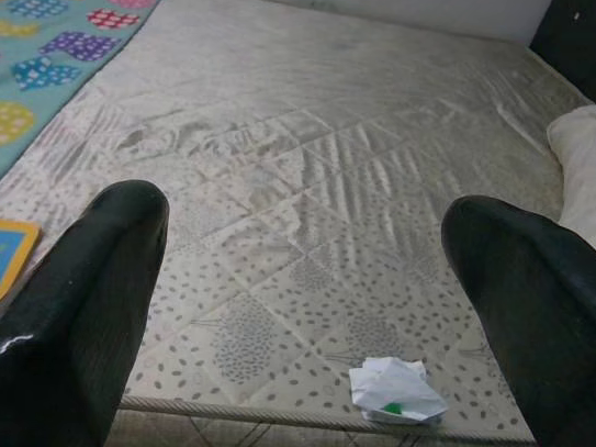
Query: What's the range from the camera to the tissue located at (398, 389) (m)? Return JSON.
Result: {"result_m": 0.434}
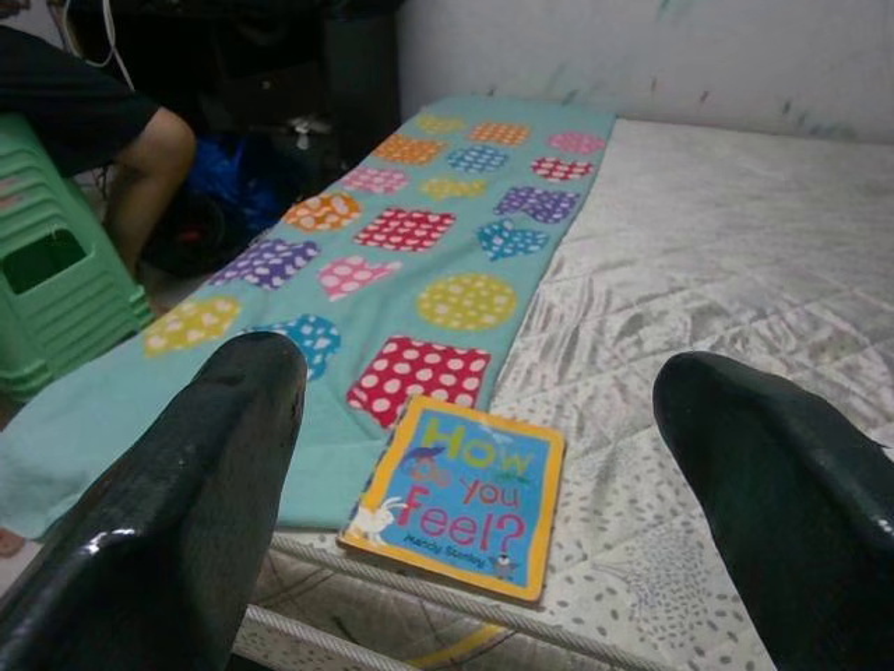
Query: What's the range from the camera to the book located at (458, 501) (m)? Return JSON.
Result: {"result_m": 0.526}
